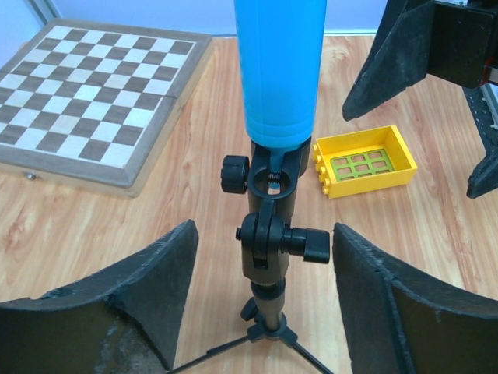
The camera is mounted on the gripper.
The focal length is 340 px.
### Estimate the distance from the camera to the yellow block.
40.9 centimeters from the camera.

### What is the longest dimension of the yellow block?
I'd guess 10.6 centimeters.

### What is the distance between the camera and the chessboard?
43.6 centimeters.

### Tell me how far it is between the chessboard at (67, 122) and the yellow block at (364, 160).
Around 38.4 centimeters.

